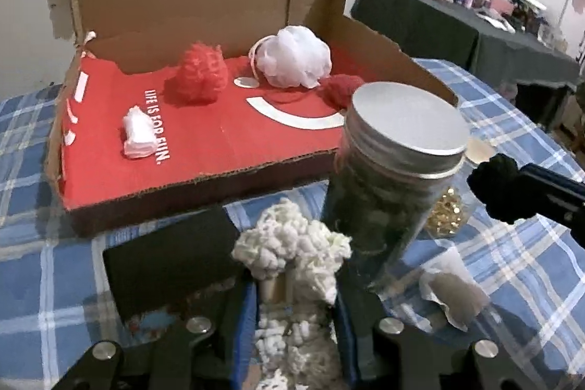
So which is further, the metal lid at (410, 120) or the white bath pouf at (296, 63)?
=> The white bath pouf.
